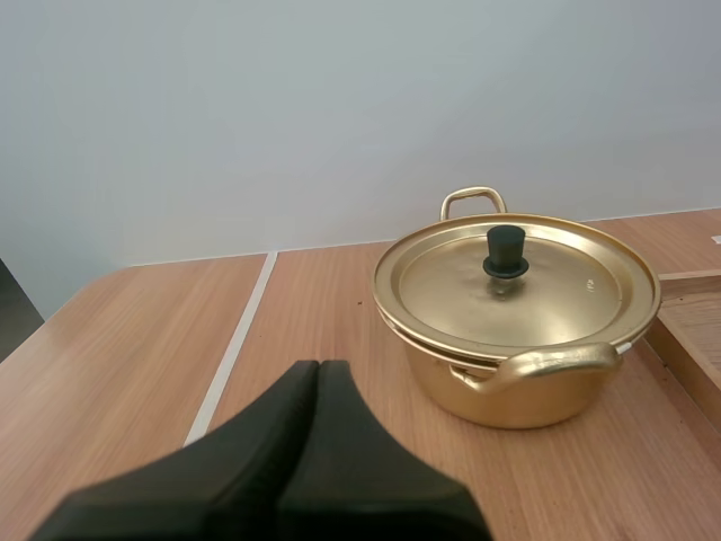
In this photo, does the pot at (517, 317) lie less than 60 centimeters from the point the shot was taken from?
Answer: Yes
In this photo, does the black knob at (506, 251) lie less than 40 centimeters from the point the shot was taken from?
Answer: Yes
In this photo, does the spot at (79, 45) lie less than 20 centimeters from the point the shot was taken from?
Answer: No
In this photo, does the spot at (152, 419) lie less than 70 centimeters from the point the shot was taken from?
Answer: Yes
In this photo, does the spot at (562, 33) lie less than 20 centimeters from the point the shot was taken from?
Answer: No
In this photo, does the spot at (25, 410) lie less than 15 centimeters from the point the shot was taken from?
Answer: No
